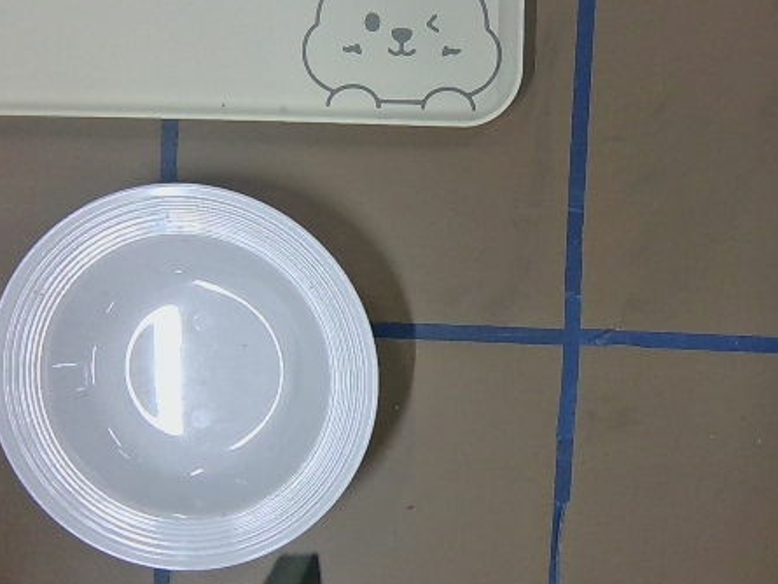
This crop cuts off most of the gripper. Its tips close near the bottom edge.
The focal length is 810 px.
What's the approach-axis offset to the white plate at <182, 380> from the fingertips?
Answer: Around 33 centimetres
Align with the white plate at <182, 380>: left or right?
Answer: Left
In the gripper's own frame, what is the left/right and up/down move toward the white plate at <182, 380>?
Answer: 21 centimetres to the left, then 4 centimetres down
